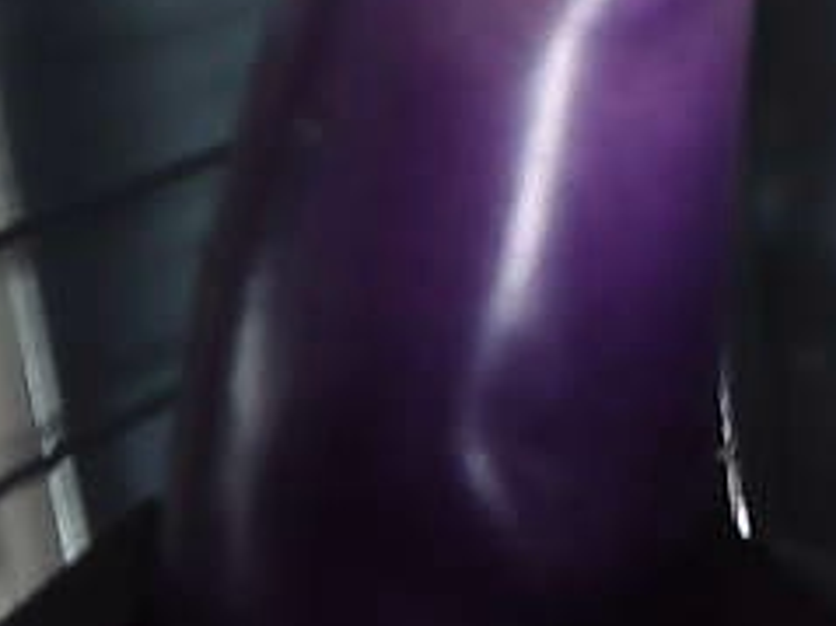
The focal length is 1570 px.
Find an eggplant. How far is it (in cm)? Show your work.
Position in the image: (442, 421)
Opposite edges: (238, 145), (728, 194)
Size in pixels = √((728 - 238)² + (194 - 145)²) = 492 px
Physical size ≈ 2.8 cm
Depth = focal length · physical size / size in pixels = 1570 · 2.8 / 492 = 8.9 cm
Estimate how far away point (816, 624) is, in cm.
9.6
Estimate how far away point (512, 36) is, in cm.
8.4
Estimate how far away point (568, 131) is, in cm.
8.4
